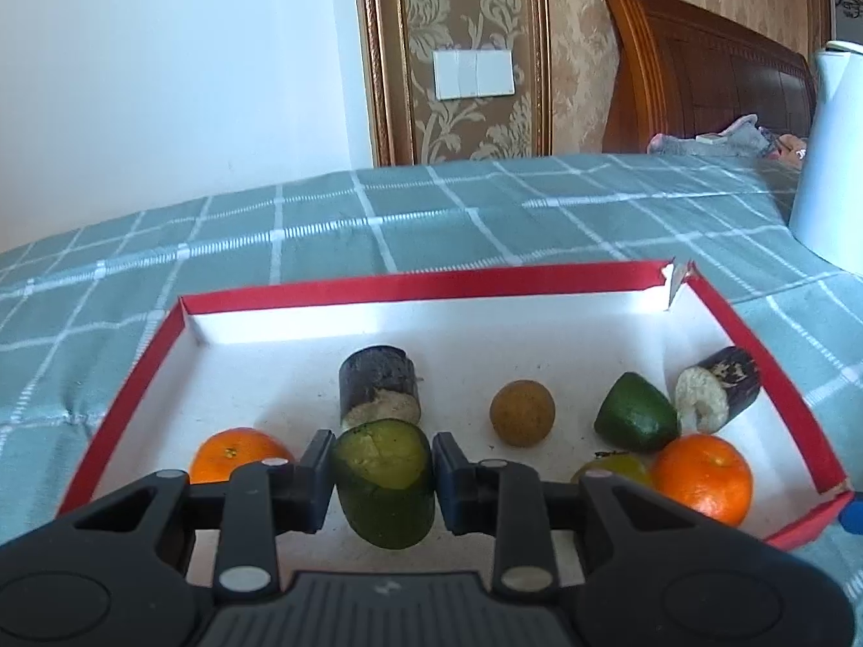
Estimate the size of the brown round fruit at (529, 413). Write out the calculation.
Physical size ≈ 2.9 cm
Endpoints: (489, 413), (556, 413)
Size in the image = 556 - 489 = 67 px
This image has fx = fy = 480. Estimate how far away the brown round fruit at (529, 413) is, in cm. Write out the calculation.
Depth = focal length · physical size / size in the image = 480 · 2.9 / 67 = 20.8 cm
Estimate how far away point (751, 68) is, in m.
1.13
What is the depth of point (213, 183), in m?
0.76
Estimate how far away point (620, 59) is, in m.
0.92
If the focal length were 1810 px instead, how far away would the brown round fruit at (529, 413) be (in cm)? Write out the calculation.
Depth = focal length · physical size / size in the image = 1810 · 2.9 / 67 = 78.3 cm
